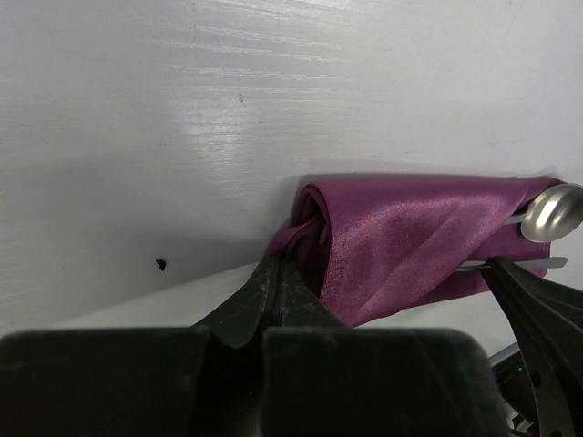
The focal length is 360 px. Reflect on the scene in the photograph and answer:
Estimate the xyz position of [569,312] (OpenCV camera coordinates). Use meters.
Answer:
(0.154, 0.050, 0.197)

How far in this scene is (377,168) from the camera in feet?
0.512

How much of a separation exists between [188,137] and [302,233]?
59 mm

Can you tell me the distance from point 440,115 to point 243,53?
9.7cm

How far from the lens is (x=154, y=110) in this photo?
0.098 m

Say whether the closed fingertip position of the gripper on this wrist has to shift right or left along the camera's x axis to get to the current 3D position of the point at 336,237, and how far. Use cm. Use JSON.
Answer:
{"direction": "right", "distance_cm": 2.2}

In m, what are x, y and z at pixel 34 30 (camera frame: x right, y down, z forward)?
(-0.056, -0.042, 0.077)

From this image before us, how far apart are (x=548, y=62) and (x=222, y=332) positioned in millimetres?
203

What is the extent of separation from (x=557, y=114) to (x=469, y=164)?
7.2cm

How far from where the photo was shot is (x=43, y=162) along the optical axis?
9.1 centimetres

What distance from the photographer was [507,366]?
1.720 feet

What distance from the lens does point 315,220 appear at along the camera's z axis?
0.144 metres

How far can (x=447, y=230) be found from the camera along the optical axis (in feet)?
0.610

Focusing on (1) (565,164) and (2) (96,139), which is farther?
(1) (565,164)

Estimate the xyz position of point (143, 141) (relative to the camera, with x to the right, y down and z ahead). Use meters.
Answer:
(-0.043, -0.023, 0.101)

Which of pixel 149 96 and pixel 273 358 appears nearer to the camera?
pixel 273 358

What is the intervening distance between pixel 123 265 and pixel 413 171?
0.428 feet

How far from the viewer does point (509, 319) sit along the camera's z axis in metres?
0.209

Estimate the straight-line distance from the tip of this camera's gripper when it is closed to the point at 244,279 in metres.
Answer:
0.017

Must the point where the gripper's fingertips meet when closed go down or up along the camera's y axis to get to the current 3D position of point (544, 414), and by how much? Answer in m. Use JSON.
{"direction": "down", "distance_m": 0.078}

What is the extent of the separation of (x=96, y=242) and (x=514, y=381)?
0.619 m

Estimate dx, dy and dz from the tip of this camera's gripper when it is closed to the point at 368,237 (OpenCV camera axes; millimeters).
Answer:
(37, -11, 1)

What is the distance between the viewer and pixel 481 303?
329 millimetres

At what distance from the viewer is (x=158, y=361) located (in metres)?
0.033

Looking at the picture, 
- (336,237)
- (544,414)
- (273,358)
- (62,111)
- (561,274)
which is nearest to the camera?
(273,358)

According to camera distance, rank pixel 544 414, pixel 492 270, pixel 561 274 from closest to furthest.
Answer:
pixel 544 414
pixel 492 270
pixel 561 274

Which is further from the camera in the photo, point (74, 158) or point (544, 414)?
point (544, 414)
